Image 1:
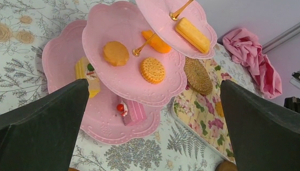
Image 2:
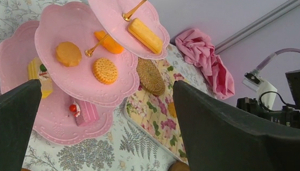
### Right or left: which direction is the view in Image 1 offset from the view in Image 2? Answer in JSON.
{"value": "left"}

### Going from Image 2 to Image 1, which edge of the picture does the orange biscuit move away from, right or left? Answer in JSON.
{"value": "left"}

